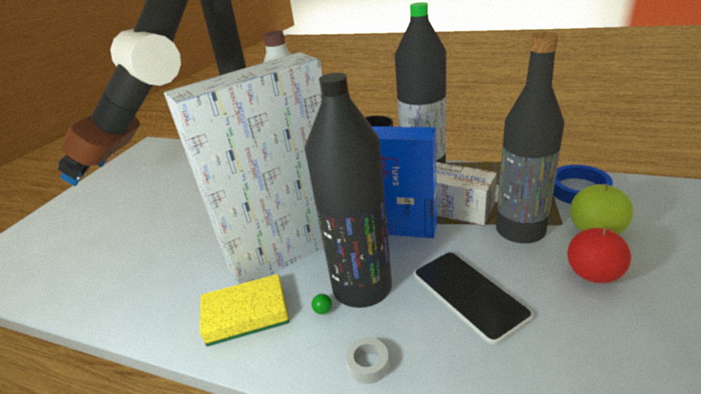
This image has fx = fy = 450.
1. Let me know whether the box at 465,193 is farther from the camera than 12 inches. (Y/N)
Y
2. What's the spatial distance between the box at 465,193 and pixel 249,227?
13.3 inches
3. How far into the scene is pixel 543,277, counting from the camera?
24.5 inches
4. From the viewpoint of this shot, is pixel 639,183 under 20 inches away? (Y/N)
N
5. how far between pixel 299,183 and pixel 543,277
14.5 inches
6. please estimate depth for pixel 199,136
21.0 inches
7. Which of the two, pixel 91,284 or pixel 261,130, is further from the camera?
pixel 91,284
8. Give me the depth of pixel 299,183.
25.4 inches
